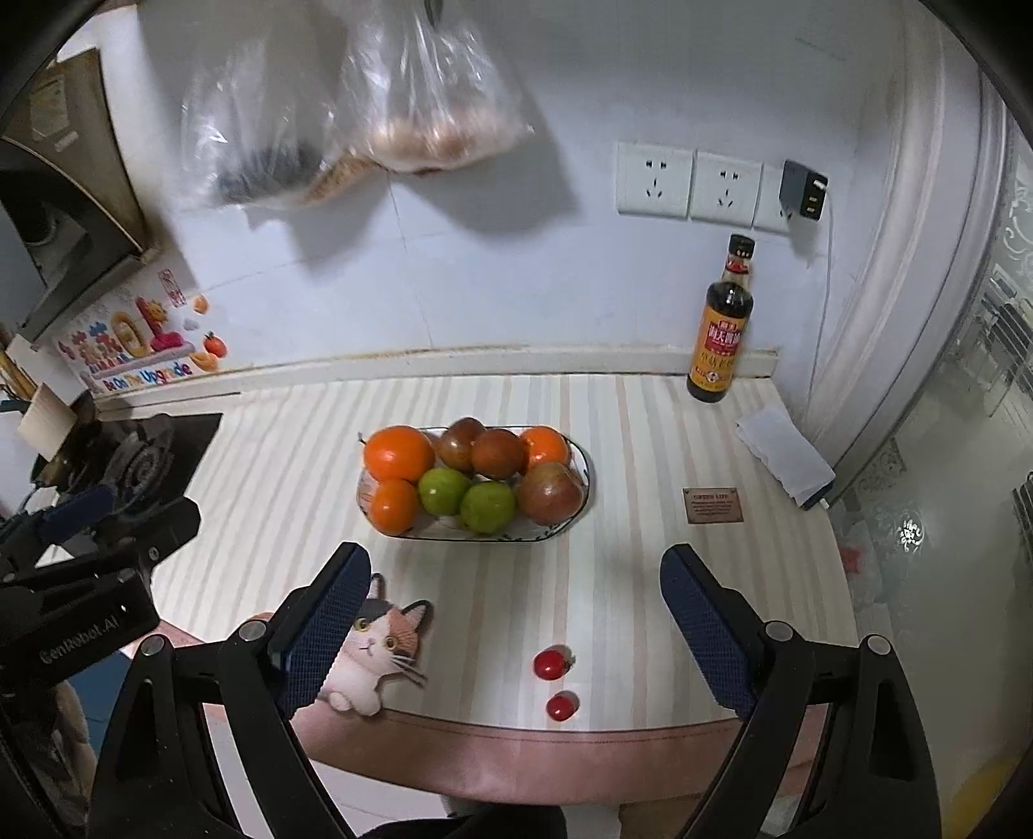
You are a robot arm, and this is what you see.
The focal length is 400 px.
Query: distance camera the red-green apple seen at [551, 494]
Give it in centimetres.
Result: That's 38.4 cm.
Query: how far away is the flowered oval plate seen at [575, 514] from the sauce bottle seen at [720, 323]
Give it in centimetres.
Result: Somewhere around 29.3 cm.
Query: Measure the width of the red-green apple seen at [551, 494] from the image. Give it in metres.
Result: Close to 0.066 m.
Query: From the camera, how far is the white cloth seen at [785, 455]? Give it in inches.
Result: It's roughly 17.4 in from the lens.
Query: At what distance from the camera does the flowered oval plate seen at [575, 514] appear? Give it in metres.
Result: That's 0.415 m.
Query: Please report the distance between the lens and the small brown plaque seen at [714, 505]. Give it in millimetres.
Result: Its depth is about 431 mm.
